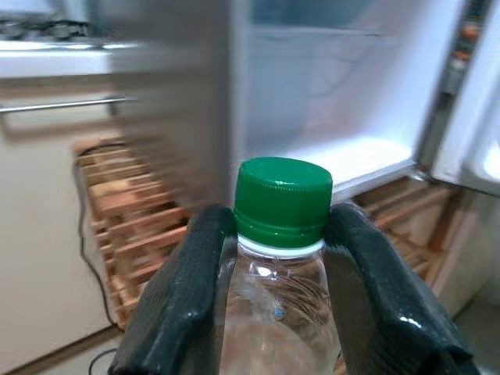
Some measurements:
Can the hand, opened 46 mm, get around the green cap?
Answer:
Yes.
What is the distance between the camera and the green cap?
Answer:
Its depth is about 83 mm.
